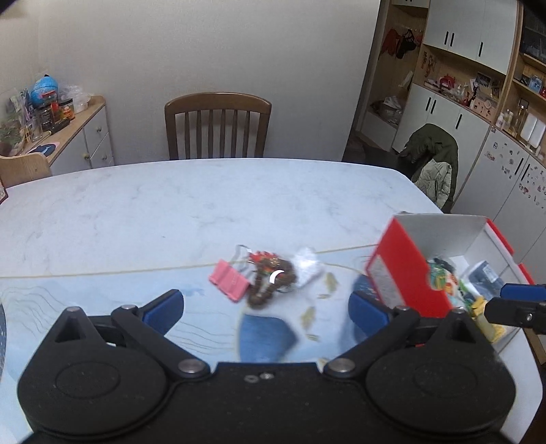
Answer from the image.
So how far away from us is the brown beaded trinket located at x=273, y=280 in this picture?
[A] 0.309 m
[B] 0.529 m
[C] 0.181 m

[A]

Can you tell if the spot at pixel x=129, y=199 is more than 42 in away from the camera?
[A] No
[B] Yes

[A]

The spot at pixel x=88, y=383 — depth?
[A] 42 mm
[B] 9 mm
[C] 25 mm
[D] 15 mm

[A]

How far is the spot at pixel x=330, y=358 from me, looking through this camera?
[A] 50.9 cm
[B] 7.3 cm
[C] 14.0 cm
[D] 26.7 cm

[D]

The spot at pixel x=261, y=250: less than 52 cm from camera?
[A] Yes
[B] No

[A]

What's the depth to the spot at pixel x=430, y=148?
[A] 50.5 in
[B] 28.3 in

[A]

